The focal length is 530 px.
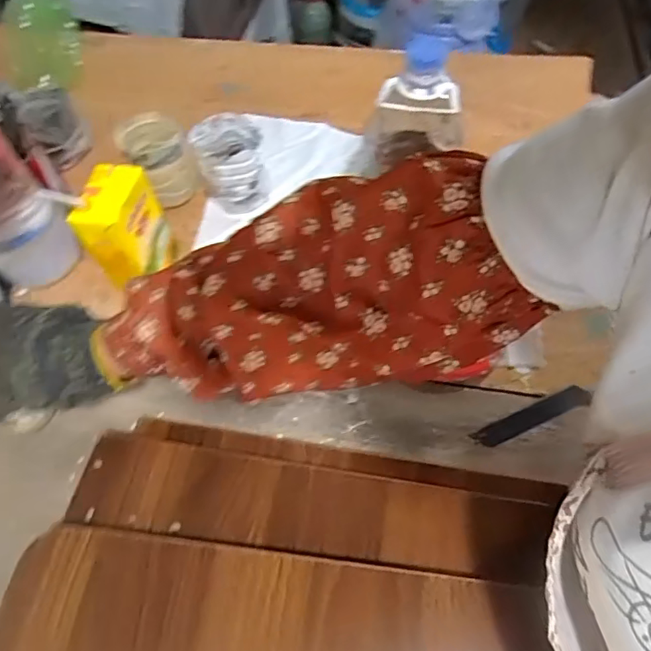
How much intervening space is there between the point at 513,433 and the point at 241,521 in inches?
8.40

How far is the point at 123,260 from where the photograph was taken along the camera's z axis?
44.5 centimetres

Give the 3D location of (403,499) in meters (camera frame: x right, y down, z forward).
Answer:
(0.053, 0.120, 0.366)

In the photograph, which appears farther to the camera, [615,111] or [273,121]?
[273,121]

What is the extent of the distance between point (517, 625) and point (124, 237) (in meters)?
0.39

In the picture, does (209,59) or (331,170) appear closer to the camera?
(331,170)

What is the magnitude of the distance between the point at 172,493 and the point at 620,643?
10.80 inches

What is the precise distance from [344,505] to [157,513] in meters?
0.13

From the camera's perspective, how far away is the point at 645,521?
8.45 inches

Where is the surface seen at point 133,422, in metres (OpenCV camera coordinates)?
(-0.158, 0.080, 0.437)

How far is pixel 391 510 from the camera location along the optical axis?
0.36 meters

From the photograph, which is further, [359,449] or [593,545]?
[359,449]

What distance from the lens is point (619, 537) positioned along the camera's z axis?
22.3cm

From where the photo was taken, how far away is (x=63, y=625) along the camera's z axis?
321 millimetres

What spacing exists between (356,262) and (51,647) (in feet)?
0.95

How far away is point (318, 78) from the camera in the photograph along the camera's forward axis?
2.120 feet

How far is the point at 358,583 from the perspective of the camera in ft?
1.06

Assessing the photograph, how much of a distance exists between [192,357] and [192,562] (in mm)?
129

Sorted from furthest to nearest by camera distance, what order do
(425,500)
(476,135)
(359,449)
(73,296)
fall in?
(476,135) > (73,296) > (359,449) > (425,500)

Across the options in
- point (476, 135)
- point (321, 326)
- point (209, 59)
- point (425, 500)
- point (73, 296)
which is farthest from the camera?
point (209, 59)

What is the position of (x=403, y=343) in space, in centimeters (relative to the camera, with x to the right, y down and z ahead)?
(4.1, 1.0, 27.8)

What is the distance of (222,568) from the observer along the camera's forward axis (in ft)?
1.08

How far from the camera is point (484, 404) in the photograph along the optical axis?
16.80 inches
